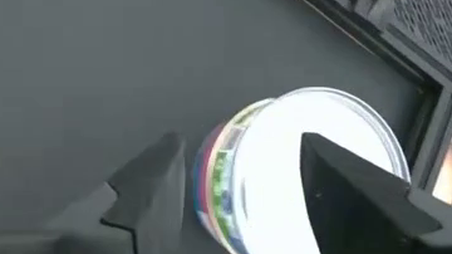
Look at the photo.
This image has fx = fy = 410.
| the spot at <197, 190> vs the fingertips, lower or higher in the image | lower |
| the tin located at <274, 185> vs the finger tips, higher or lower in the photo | lower |
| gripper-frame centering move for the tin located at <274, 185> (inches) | 0.7 right; 1.7 down |
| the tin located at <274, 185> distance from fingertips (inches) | 2.4 |
